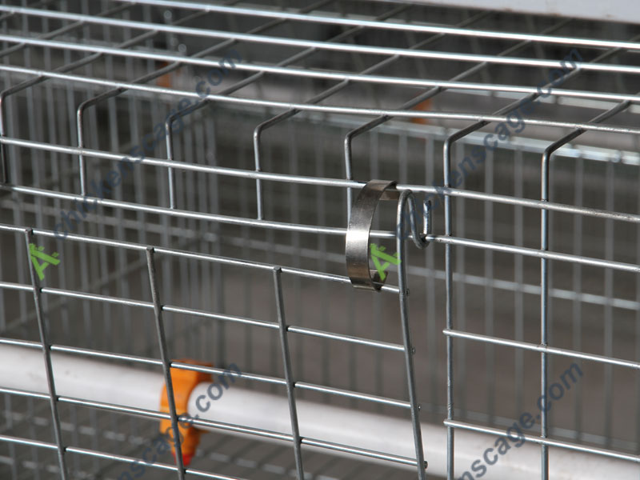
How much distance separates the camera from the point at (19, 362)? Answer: 79 cm
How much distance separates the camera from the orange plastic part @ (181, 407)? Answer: 80 cm
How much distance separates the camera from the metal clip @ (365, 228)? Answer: 61 cm
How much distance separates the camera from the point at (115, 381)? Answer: 78 cm
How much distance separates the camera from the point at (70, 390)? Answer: 78 cm
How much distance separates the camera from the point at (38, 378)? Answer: 79 cm
